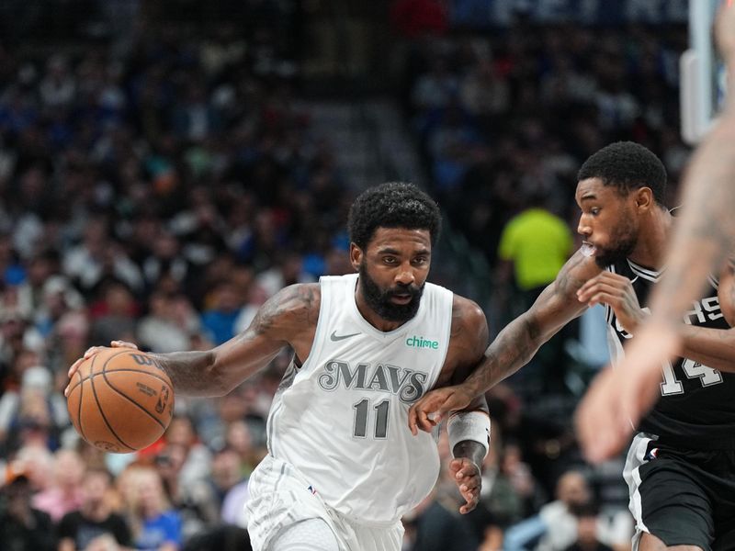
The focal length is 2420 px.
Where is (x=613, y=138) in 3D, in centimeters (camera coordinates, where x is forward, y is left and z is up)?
(3606, -366, 205)

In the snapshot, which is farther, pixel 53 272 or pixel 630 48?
pixel 630 48

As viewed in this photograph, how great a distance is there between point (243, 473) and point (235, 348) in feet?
28.9

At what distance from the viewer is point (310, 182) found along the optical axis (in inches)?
1254

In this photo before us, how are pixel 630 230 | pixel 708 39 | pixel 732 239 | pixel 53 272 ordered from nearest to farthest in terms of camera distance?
pixel 732 239 < pixel 630 230 < pixel 708 39 < pixel 53 272

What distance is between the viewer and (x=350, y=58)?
132 ft

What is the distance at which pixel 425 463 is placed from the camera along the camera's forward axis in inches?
428

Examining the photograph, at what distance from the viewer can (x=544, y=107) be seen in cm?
3612

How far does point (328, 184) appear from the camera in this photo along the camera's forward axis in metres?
31.4

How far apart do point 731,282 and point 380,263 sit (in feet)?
5.65

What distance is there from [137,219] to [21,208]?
1499 mm

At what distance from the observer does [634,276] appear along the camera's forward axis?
10.3m

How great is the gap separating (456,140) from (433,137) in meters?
0.76

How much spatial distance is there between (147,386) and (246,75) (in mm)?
25270

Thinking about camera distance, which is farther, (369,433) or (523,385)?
(523,385)

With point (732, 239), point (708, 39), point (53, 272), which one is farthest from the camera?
point (53, 272)

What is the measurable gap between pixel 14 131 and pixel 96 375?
70.7 feet

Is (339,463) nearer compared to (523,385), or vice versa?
(339,463)

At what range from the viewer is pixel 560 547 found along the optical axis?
19.4 meters

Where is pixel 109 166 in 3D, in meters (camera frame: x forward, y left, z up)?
(30.34, 3.23, 1.36)

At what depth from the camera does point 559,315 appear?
10805 mm

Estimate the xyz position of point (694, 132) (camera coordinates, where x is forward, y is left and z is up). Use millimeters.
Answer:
(16312, -2201, 963)

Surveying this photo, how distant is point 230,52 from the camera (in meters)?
36.5
